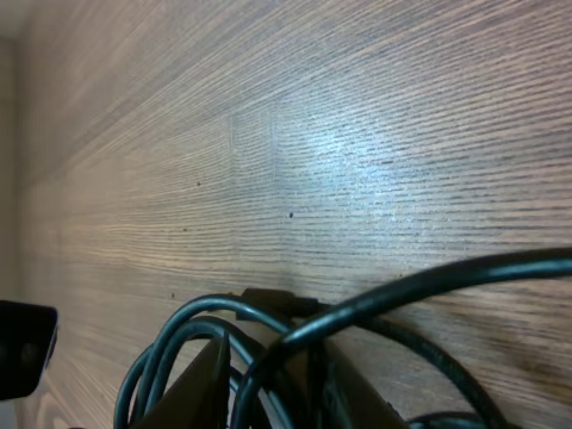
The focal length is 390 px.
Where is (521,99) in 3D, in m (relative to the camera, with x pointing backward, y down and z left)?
(-0.128, -0.038, -0.077)

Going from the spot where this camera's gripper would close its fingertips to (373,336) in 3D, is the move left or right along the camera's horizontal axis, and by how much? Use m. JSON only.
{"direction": "right", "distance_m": 0.041}

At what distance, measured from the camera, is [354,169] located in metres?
0.173

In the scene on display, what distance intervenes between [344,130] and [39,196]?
1.757ft

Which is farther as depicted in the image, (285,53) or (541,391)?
(285,53)

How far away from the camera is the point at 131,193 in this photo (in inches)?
13.01

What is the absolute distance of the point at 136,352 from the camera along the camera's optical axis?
0.328 m

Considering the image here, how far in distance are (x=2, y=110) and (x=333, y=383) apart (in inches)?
30.74

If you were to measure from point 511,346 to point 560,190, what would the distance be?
0.175 feet

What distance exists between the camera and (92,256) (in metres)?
0.399

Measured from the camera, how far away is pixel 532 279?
0.125m

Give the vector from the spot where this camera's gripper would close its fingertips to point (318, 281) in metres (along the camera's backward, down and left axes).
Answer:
(-0.093, -0.002, -0.019)

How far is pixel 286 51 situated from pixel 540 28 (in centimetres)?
11.4

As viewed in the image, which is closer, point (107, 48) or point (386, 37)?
point (386, 37)

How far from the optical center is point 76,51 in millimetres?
428

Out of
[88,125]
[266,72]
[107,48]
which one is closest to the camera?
[266,72]

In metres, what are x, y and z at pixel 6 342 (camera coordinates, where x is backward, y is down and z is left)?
(-0.162, 0.056, 0.121)

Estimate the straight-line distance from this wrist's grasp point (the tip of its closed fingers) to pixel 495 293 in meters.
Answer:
0.084

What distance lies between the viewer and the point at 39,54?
53.8cm

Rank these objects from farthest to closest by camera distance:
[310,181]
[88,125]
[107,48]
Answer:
[88,125]
[107,48]
[310,181]

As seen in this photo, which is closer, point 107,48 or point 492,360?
point 492,360

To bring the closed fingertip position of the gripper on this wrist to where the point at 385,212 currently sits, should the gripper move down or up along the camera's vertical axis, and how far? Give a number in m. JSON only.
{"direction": "up", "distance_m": 0.035}

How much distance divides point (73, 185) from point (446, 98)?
42.6cm

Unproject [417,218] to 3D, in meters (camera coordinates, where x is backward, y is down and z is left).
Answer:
(-0.153, 0.002, -0.051)

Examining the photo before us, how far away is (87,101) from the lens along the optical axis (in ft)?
1.330

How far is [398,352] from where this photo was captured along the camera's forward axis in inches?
6.25

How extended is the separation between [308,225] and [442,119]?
7.8cm
